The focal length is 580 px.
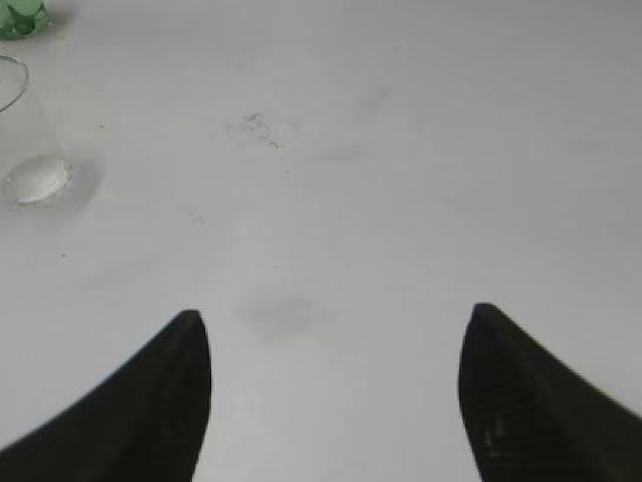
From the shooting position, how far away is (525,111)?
0.479m

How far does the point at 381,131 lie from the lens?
0.478 m

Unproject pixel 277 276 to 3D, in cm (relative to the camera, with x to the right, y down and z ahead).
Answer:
(-3.0, 2.4, 40.3)

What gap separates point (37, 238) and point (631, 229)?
0.427m

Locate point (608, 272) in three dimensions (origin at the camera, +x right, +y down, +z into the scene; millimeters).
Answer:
(191, 21, 384)

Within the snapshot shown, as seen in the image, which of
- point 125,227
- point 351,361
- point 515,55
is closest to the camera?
point 351,361

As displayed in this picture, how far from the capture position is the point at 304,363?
1.191 ft

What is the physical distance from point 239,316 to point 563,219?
0.237 m

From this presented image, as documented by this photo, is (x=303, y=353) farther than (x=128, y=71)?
No

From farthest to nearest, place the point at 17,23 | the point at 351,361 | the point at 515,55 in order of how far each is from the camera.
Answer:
the point at 17,23 > the point at 515,55 > the point at 351,361

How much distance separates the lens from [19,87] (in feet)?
1.384

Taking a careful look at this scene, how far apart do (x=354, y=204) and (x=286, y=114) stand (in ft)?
0.383

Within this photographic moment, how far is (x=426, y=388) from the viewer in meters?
0.347

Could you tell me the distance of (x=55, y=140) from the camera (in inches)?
17.49

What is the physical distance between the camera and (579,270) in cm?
38.7

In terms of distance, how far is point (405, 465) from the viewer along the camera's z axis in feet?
1.060

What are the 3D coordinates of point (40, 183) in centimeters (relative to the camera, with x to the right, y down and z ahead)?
(-20.9, -4.3, 44.7)

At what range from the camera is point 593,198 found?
16.54 inches

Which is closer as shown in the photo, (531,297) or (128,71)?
(531,297)

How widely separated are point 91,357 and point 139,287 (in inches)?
2.14

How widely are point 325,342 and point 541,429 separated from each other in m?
0.290

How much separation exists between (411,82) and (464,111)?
57 millimetres

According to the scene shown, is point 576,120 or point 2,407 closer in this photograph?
point 2,407
